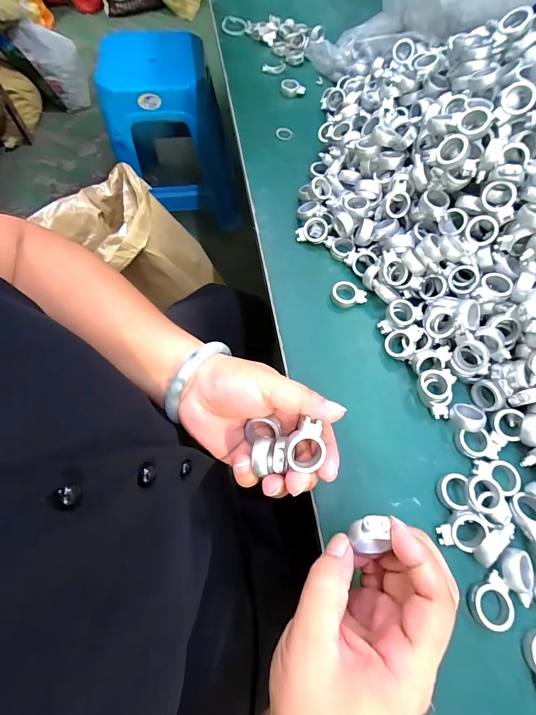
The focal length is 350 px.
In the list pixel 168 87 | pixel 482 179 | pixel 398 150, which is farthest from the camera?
pixel 168 87

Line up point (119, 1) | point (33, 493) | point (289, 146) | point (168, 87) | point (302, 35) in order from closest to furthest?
1. point (33, 493)
2. point (289, 146)
3. point (302, 35)
4. point (168, 87)
5. point (119, 1)

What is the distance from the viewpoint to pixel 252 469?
0.770 feet

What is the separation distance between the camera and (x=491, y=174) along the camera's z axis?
27.9 cm

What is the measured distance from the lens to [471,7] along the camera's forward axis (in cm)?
38.1

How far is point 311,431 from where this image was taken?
0.223 m

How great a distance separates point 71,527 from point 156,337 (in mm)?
139

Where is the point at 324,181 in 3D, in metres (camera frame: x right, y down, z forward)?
(0.064, -0.198, 0.376)

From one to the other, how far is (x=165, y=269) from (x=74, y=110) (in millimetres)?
1442

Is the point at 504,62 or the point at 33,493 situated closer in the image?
the point at 33,493

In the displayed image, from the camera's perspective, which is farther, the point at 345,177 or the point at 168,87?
the point at 168,87

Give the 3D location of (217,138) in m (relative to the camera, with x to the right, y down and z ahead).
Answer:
(-0.182, -0.802, 1.239)

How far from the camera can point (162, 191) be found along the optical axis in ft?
3.644

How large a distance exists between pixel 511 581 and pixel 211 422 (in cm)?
23.3

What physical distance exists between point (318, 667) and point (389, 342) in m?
0.236

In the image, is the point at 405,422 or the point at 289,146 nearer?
the point at 405,422

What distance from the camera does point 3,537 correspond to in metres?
0.136

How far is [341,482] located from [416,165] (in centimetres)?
29.5

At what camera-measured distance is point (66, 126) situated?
57.83 inches

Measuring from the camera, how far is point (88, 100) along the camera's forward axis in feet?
5.022

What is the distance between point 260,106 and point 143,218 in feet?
0.833

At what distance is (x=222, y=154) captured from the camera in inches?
50.23

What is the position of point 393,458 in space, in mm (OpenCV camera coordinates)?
(103, 80, 282)
